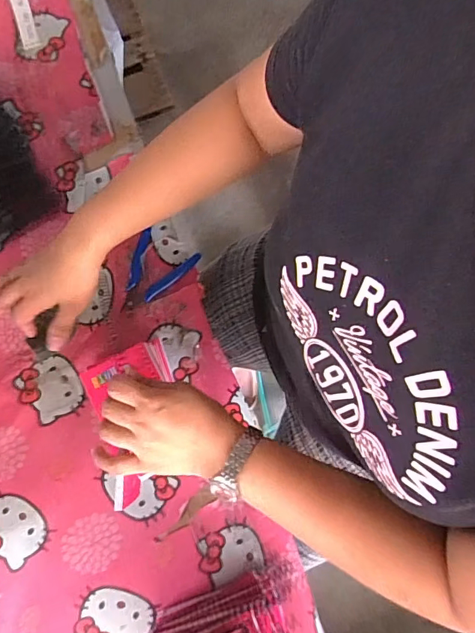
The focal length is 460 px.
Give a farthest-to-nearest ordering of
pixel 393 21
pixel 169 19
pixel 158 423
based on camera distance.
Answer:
pixel 169 19 > pixel 158 423 > pixel 393 21

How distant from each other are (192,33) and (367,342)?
149.0cm

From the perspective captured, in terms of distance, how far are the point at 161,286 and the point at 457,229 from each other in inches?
16.00

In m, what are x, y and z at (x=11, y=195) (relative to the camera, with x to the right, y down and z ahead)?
(-0.296, -0.158, 0.597)

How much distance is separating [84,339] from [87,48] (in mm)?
420

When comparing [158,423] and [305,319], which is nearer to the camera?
[305,319]

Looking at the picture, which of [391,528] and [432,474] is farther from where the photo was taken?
[391,528]

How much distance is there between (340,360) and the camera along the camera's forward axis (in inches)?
13.28

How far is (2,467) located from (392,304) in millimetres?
495

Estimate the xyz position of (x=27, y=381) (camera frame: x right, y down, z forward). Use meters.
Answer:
(-0.260, 0.081, 0.566)

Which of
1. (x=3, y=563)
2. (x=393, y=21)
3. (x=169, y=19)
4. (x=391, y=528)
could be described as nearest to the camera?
(x=393, y=21)

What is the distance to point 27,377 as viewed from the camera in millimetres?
567

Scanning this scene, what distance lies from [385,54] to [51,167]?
1.667 ft

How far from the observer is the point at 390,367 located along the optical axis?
29.7cm

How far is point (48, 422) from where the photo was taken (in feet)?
1.823

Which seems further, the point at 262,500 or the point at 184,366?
the point at 184,366

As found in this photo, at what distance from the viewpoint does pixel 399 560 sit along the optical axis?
1.129 ft

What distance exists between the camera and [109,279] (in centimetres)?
59.3

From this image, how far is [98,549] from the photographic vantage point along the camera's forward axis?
1.732 feet

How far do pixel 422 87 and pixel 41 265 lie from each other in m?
0.387

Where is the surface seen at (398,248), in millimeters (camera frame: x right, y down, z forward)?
(96, -41, 273)

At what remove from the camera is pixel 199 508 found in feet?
1.752

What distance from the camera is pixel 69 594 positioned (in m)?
0.516
